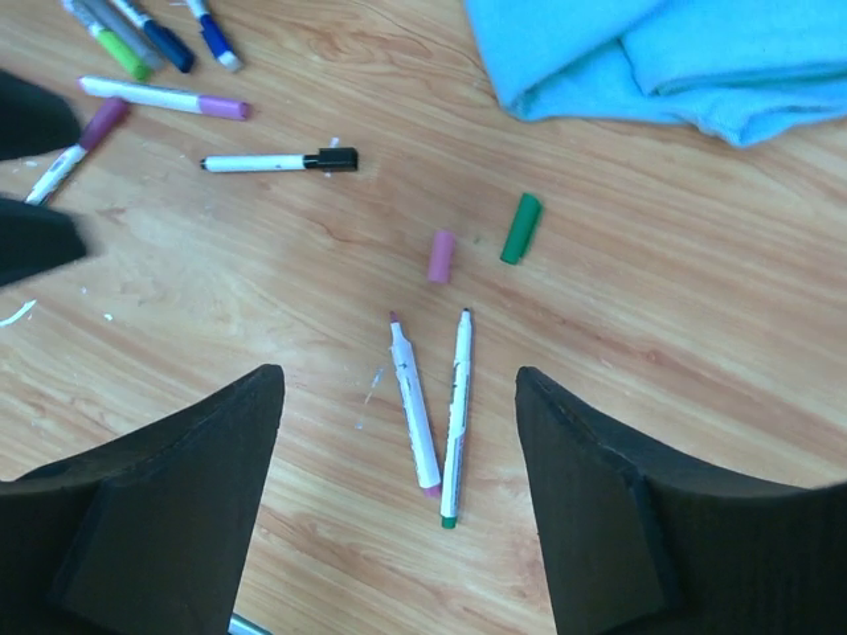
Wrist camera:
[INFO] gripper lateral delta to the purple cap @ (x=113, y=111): left 20.0 cm
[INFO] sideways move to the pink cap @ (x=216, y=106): left 12.5 cm
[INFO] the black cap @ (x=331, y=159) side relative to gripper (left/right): left
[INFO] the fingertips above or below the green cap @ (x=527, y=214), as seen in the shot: below
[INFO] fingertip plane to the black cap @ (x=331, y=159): 19.6 cm
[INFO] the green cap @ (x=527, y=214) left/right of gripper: right
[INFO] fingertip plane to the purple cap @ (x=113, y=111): 24.3 cm
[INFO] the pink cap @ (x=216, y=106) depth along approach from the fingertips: 23.5 cm
